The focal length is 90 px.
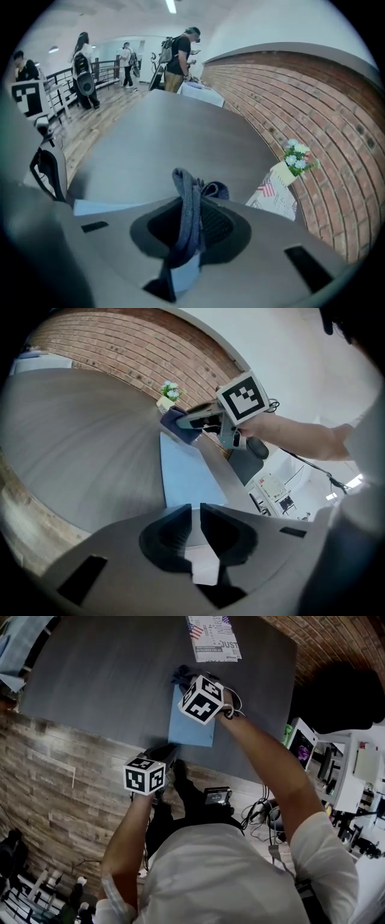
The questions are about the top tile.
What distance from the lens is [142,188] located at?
151 millimetres

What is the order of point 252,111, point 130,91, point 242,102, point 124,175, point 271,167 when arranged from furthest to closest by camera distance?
point 130,91
point 242,102
point 252,111
point 271,167
point 124,175

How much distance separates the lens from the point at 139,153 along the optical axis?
198mm

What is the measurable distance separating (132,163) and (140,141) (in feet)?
0.226

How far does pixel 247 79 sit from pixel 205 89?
64.3 cm

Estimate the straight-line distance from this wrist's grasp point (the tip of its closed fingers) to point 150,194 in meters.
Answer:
0.085

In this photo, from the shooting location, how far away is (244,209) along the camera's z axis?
2.41 inches

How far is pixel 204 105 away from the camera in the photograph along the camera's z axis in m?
0.574

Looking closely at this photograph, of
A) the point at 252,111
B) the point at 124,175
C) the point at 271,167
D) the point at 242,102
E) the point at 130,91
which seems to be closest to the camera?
the point at 124,175

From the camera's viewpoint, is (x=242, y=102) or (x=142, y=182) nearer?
(x=142, y=182)

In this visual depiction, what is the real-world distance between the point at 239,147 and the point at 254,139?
0.220 m

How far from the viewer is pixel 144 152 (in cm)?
20.4

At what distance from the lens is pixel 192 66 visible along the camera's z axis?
2.716m

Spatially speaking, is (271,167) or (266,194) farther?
(271,167)

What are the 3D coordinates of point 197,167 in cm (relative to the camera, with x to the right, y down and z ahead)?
(1.3, 4.0, 22.2)

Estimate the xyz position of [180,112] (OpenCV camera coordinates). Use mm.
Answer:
(-51, -177, 397)

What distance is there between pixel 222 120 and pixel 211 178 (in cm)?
39.8

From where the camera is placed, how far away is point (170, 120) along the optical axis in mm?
327

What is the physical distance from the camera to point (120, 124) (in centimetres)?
23.7

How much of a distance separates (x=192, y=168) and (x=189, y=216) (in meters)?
0.139

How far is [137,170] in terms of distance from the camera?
0.556ft

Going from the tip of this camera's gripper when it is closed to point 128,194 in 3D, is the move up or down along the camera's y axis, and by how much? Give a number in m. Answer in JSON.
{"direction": "down", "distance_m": 0.025}

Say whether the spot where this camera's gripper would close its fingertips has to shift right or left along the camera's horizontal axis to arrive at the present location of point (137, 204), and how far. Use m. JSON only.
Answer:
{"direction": "left", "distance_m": 0.085}

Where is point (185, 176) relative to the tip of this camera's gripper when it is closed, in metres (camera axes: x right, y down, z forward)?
(-0.002, -0.020, 0.008)

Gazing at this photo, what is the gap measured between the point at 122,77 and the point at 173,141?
13.777ft

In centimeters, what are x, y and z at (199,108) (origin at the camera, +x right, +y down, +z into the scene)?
(4.1, -24.4, 49.6)
